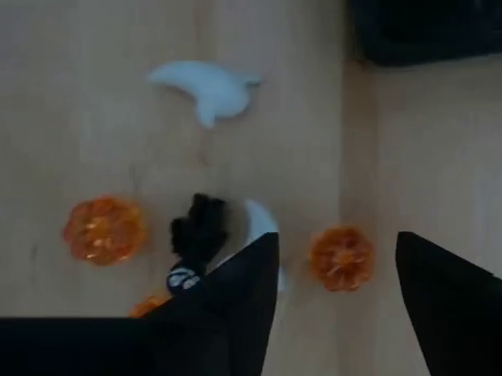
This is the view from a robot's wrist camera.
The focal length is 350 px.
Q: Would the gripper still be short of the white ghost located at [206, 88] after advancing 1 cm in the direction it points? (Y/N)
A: Y.
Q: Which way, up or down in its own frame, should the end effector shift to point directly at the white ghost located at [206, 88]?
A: Up.
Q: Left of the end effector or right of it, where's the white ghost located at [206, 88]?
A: Left.
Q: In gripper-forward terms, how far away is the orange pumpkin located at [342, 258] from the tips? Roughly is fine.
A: About 1 cm.
